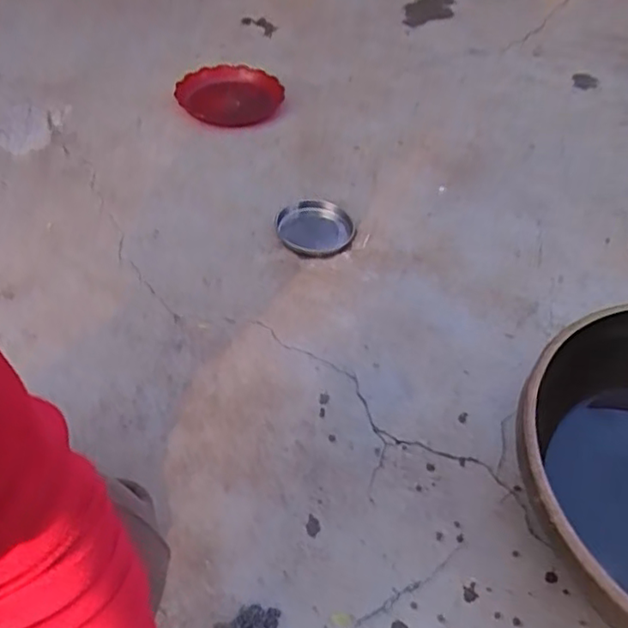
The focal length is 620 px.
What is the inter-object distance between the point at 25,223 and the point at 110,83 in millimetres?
562

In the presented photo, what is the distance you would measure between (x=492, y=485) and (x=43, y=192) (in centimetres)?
94.2

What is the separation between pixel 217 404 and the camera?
854 millimetres

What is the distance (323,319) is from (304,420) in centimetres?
19.0

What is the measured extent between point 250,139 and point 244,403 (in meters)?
0.659

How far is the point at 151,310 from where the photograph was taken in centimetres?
96.0

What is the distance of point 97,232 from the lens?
3.579 ft

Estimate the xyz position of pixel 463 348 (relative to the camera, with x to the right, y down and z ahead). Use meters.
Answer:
(0.226, 0.052, 0.938)

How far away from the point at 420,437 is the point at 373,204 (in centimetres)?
49.2

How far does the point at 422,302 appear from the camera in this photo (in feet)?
3.289

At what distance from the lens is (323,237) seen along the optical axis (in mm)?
1149

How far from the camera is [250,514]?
2.445 ft

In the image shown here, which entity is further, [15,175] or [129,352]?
[15,175]

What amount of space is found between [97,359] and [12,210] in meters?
0.413

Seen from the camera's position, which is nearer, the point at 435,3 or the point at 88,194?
the point at 88,194

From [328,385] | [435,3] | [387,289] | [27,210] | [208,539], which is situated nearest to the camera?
[208,539]

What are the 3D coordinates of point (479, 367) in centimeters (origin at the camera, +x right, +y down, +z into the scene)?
(24.2, 7.9, 91.1)

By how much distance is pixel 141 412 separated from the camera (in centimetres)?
83.5

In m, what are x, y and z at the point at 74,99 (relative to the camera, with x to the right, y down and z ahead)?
(-0.545, -0.486, 1.414)

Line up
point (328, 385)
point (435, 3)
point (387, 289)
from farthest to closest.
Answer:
point (435, 3), point (387, 289), point (328, 385)

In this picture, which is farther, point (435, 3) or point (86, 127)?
point (435, 3)

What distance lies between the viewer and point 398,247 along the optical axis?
1089mm

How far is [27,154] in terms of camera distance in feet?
4.005
